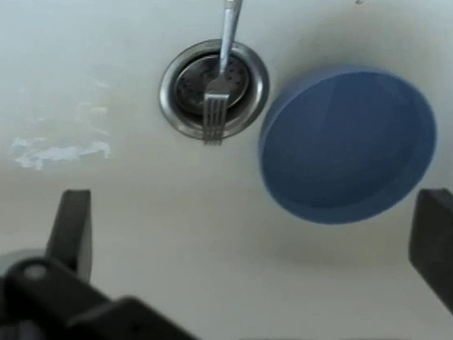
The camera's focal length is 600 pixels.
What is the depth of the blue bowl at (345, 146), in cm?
59.7
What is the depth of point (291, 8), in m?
0.593
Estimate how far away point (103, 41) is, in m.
0.584
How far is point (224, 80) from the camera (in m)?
0.631
